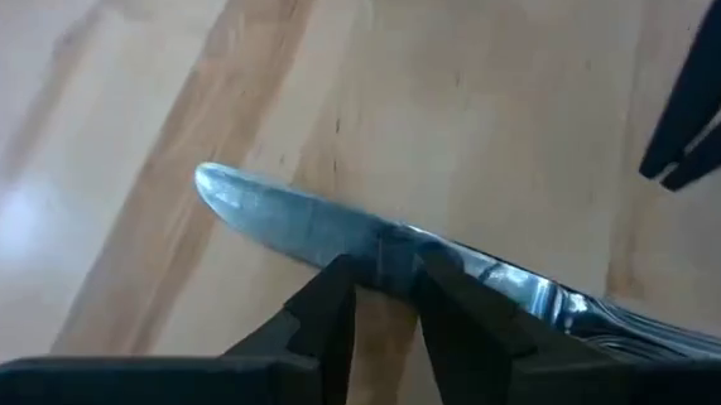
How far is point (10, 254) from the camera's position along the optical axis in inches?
4.50

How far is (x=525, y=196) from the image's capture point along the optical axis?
11.9cm

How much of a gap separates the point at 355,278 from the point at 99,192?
0.266 feet

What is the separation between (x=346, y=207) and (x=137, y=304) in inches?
2.51

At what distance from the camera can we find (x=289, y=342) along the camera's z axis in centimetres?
6.1

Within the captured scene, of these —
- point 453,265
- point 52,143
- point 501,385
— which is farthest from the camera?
point 52,143

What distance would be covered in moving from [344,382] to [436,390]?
0.112 feet

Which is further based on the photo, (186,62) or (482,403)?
(186,62)

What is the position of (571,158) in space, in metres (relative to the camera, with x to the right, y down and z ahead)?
(0.063, -0.013, 0.123)

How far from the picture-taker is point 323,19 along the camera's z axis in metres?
0.14

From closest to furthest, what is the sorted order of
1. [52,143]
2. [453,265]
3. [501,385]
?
[501,385]
[453,265]
[52,143]

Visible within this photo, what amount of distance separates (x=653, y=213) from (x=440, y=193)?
6.1cm

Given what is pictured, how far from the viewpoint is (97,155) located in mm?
123

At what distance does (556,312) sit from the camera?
0.10m

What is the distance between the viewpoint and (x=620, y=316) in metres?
0.11

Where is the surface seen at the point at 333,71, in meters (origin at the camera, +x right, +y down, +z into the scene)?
(-0.009, -0.042, 0.131)

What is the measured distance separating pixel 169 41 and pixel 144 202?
0.06 meters

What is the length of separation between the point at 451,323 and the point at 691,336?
0.236 feet

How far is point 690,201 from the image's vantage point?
11.9 cm

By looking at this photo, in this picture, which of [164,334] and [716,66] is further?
[164,334]

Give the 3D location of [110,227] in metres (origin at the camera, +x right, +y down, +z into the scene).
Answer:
(-0.073, 0.007, 0.117)

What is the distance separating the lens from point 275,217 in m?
0.11

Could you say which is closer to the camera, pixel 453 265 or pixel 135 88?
pixel 453 265
